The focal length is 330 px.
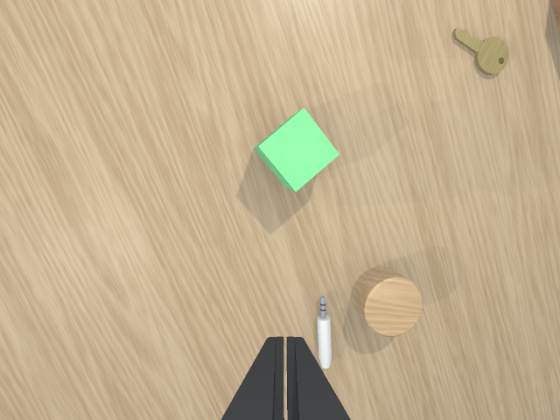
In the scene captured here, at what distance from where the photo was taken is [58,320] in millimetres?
188

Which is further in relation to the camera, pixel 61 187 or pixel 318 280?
pixel 318 280

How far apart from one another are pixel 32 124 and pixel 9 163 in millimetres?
24

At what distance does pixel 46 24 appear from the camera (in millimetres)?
167

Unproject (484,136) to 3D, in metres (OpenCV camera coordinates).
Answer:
(0.133, -0.048, 0.215)

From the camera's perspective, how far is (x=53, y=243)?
18.2 centimetres

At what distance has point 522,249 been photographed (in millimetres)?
233

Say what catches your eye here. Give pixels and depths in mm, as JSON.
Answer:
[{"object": "cube", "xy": [297, 150], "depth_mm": 167}, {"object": "key", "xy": [485, 51], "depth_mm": 204}, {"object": "cylinder", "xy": [387, 301], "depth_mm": 196}, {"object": "plug", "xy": [324, 335], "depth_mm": 208}]

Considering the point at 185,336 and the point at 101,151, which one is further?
the point at 185,336

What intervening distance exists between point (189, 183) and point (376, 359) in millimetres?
170

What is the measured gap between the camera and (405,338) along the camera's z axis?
228 mm

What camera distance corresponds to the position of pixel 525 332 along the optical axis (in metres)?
0.244

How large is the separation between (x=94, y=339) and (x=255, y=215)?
11.8 centimetres

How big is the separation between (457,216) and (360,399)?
141mm

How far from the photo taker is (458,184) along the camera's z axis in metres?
0.217

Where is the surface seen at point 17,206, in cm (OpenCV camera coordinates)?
(-14.0, -0.2, 17.6)

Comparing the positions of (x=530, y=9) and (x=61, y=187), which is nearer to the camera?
(x=61, y=187)

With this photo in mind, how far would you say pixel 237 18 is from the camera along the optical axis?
0.593 ft
